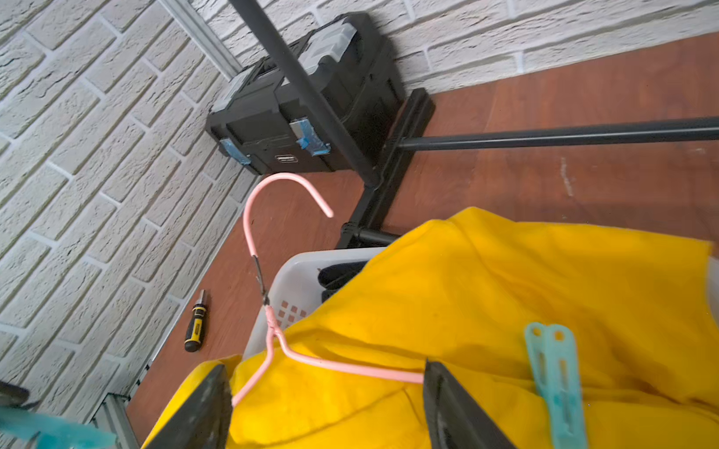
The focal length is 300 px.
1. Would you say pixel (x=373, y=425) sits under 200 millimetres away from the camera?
Yes
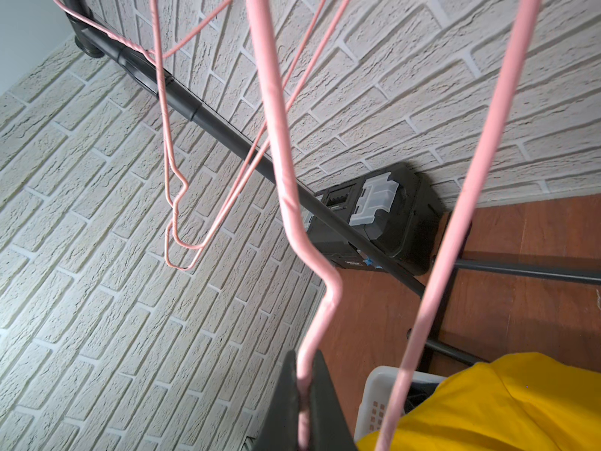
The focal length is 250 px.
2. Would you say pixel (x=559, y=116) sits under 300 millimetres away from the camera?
No
